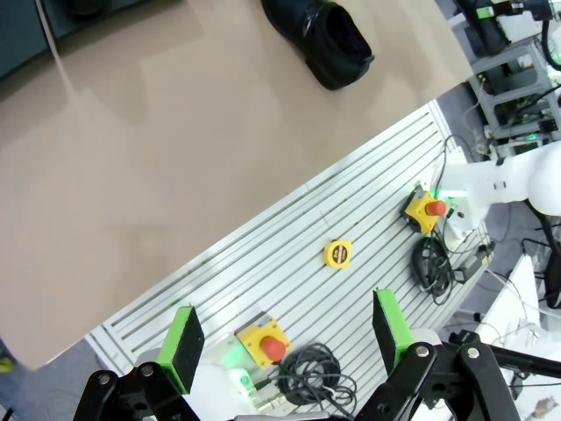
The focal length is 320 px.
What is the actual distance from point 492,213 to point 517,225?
52.5 centimetres

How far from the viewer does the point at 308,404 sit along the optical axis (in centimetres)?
62.3

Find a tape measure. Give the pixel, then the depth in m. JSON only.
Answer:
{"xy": [337, 253], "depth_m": 0.660}

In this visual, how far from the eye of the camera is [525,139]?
1974 millimetres

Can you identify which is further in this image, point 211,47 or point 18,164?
point 211,47

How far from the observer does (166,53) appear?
0.411m

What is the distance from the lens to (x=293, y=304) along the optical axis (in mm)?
638

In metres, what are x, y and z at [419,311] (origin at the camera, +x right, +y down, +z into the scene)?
(0.375, 0.264, 0.788)

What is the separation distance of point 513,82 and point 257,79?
2.550 m

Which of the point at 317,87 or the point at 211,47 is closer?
the point at 211,47

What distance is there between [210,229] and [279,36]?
1.122 ft

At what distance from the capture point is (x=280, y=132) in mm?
484

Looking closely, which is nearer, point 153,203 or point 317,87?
point 153,203

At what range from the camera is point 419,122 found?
0.803 meters

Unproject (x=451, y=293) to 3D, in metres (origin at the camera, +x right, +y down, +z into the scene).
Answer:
(0.497, 0.229, 0.823)

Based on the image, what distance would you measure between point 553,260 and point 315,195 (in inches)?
95.40

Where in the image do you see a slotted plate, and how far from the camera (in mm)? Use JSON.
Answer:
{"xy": [289, 238], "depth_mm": 638}

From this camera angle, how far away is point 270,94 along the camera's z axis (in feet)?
1.572

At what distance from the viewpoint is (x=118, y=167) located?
38.6 cm
